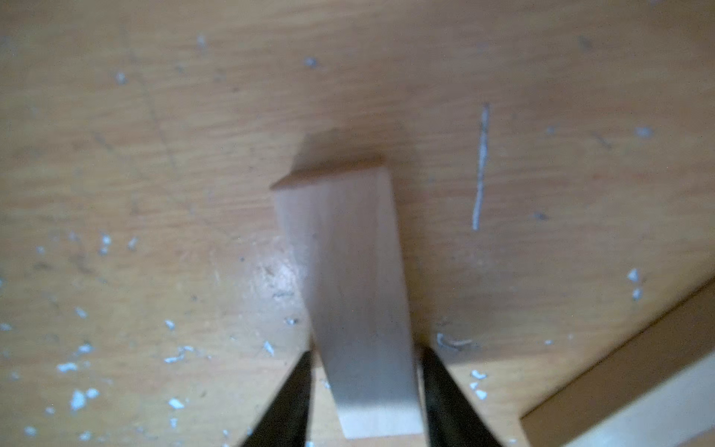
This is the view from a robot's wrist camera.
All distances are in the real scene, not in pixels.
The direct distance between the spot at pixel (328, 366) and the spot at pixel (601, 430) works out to 3.8 inches.
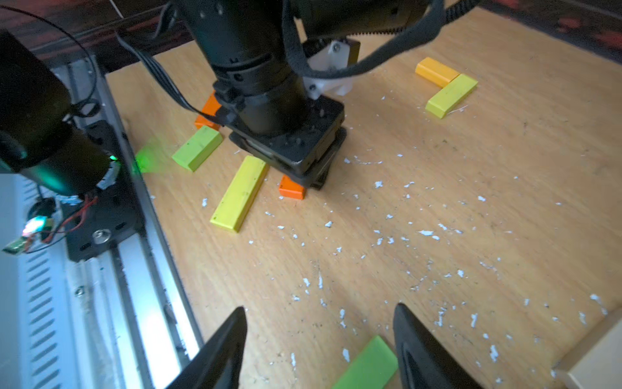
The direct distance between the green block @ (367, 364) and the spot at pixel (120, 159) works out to 14.1 inches.
